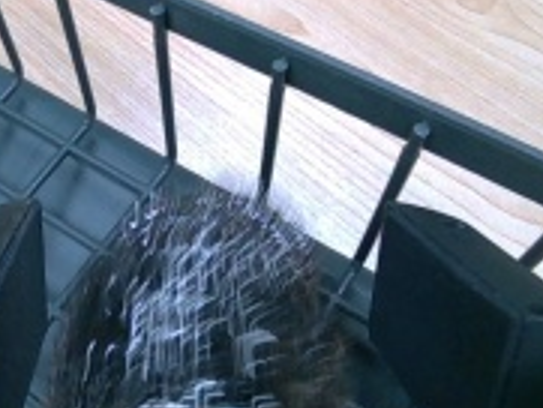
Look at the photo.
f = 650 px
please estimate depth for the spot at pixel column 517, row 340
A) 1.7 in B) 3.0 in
B) 3.0 in
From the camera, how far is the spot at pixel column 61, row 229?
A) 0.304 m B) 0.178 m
B) 0.178 m
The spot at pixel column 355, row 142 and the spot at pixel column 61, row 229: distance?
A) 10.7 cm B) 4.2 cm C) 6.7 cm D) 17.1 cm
A) 10.7 cm
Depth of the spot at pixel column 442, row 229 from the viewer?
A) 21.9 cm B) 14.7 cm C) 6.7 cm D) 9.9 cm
D) 9.9 cm
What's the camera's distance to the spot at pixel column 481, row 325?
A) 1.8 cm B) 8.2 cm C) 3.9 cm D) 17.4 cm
B) 8.2 cm
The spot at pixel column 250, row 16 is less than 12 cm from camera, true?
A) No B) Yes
A) No
